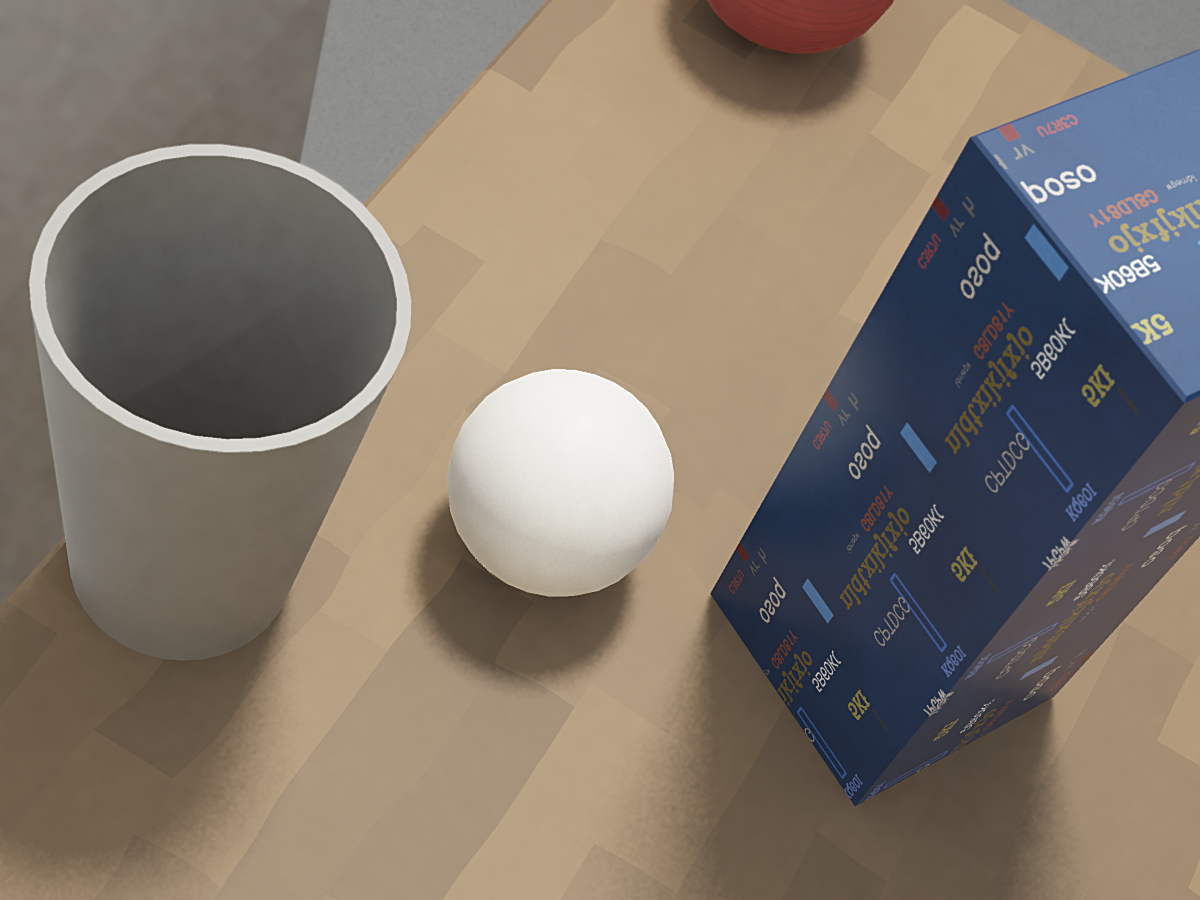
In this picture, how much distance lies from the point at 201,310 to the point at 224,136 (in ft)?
1.29

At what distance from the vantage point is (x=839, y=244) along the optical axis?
2.161 ft

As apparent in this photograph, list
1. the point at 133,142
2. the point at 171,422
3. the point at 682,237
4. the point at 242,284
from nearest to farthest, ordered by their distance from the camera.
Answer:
the point at 242,284
the point at 171,422
the point at 682,237
the point at 133,142

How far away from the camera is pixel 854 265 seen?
2.151ft

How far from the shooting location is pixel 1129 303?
41.6cm

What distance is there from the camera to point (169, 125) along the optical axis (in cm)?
83.2

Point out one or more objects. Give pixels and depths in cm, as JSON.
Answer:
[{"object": "box", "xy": [993, 442], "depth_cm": 45.8}, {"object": "ball", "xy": [560, 483], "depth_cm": 52.9}]

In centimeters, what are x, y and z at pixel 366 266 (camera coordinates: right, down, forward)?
(-5.1, -4.0, 48.2)

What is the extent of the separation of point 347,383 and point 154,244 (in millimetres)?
52

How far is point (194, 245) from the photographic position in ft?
1.63

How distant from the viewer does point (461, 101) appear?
0.65m

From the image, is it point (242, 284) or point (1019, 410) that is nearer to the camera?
point (1019, 410)

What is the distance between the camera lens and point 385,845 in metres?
0.53

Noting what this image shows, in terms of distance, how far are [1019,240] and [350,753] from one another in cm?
21.0

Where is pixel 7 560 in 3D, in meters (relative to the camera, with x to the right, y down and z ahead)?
(-0.252, 0.047, 0.947)

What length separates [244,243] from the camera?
1.635 feet

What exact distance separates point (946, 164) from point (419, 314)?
7.14 inches

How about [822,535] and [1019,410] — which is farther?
[822,535]
